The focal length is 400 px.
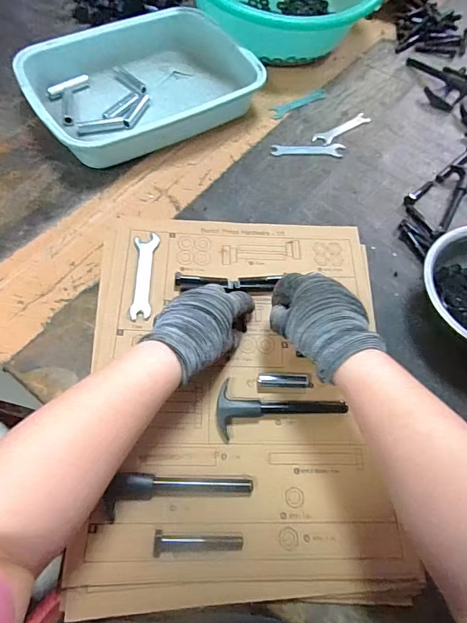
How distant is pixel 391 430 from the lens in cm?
28.1

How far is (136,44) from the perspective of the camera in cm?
66.1

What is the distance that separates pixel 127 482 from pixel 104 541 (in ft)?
0.158

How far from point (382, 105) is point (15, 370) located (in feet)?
2.251

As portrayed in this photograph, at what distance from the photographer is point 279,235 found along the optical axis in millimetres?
504

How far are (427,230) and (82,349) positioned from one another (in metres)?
0.465

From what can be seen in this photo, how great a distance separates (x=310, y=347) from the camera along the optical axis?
0.338 metres

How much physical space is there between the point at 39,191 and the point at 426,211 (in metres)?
0.536

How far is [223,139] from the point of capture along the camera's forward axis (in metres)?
0.606

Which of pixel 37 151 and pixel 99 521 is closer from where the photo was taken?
pixel 99 521

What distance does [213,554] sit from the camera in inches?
13.63

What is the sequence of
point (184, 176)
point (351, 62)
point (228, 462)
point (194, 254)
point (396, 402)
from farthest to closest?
point (351, 62) > point (184, 176) > point (194, 254) > point (228, 462) > point (396, 402)

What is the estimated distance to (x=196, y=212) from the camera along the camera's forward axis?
0.534m

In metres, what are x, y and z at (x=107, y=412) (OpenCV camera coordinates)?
(-0.091, 0.073, 0.287)

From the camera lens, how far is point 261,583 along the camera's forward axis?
0.341 m

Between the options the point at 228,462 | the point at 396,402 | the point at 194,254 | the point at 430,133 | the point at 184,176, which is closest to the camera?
the point at 396,402

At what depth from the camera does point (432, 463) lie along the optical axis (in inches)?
10.19

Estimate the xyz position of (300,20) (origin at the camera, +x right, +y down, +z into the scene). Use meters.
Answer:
(0.109, -0.475, 0.657)

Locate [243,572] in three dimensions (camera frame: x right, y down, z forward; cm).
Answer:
(0.9, 22.3, 34.3)

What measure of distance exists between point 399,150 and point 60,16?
670mm

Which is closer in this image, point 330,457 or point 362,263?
point 330,457

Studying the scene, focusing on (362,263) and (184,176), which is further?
(184,176)

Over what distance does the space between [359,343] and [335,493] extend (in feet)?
0.494
